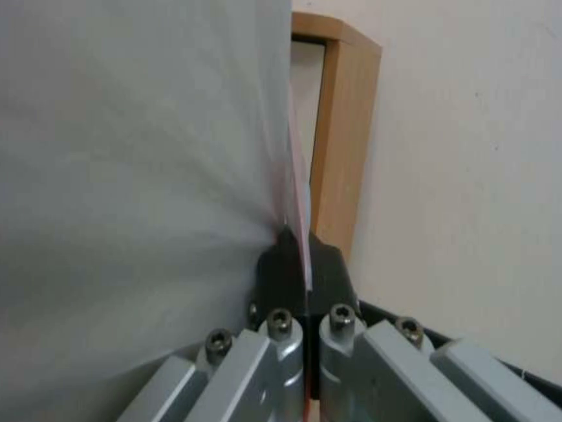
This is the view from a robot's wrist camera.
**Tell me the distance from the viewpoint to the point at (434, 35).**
56.7cm

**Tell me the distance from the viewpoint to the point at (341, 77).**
31.7cm

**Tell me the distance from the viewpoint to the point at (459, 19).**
54.8cm

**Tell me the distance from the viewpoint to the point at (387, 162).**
65.0cm

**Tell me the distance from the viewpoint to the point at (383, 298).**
73.0cm

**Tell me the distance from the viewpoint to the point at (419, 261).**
67.9cm

